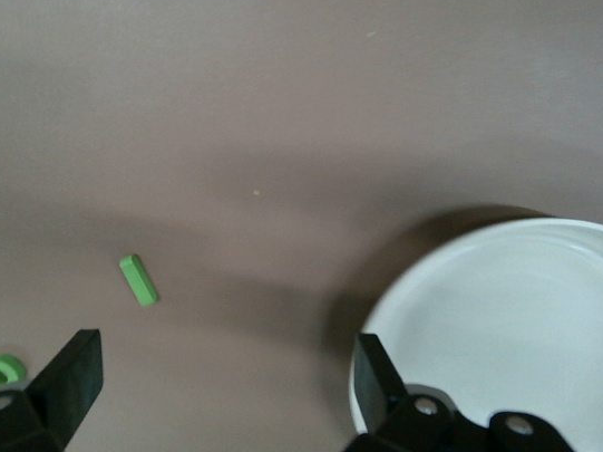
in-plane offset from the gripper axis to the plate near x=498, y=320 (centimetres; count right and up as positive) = 15.5, -3.2
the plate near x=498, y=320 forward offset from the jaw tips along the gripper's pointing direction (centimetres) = 8.9
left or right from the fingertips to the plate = right
